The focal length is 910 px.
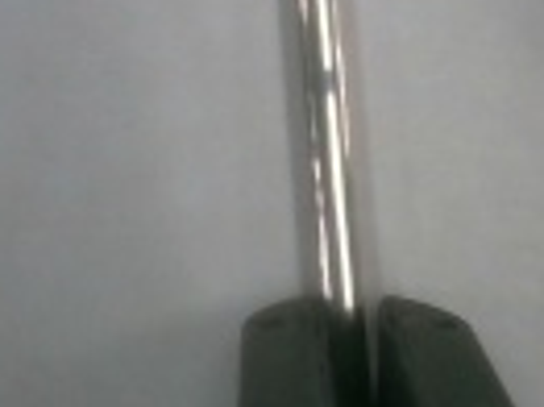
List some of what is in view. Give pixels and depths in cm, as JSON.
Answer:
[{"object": "thin shiny metal rod", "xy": [317, 80], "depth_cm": 10.7}]

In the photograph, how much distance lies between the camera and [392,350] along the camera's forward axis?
0.084 m

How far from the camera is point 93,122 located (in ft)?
0.346

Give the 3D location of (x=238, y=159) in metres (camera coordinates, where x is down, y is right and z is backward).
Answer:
(-0.005, -0.004, -0.107)

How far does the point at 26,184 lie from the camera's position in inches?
4.15

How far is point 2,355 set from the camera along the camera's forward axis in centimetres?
10.6

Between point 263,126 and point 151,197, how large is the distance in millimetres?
15

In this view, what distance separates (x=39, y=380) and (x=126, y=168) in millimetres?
27

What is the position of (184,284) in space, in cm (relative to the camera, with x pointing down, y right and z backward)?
(1.0, -1.0, -10.7)

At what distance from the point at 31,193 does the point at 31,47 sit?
16 millimetres

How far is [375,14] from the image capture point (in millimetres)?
107

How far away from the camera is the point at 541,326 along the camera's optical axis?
109mm

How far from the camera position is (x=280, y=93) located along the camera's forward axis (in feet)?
0.350

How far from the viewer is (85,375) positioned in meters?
0.107

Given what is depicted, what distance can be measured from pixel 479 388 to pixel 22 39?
64 millimetres
